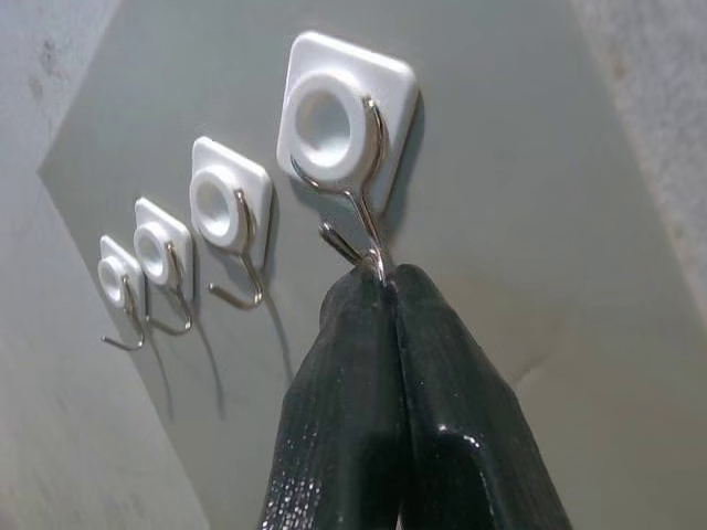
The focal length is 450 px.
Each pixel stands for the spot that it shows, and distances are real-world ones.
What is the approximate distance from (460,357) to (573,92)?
0.188 feet

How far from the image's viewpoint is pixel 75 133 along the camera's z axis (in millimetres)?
214

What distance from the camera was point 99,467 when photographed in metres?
0.40

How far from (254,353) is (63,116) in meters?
0.15

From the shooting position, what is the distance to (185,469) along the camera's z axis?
0.885 feet

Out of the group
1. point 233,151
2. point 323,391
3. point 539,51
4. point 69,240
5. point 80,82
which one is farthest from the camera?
point 69,240

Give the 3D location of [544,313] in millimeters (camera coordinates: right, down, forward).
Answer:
(43, 12, 102)

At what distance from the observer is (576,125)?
0.09 meters

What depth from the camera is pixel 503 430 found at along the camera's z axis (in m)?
0.06

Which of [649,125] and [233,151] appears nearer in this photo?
[649,125]

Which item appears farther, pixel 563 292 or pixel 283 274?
pixel 283 274

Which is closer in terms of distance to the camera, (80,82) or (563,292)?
(563,292)

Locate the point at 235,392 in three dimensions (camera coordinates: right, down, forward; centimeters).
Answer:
(-5.3, 5.9, 19.9)

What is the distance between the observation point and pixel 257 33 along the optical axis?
12.8 centimetres

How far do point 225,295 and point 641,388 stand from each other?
143mm

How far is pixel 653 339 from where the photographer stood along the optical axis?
90mm

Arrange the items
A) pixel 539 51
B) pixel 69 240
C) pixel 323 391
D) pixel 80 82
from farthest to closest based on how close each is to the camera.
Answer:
1. pixel 69 240
2. pixel 80 82
3. pixel 539 51
4. pixel 323 391

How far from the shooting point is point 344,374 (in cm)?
6.2

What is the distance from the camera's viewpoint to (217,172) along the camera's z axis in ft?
0.49

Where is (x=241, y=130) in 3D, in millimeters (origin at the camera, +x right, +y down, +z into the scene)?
(-37, -42, 145)

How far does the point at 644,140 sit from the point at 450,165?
39 millimetres

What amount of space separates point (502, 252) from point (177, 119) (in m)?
0.13

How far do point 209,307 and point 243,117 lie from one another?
0.09m
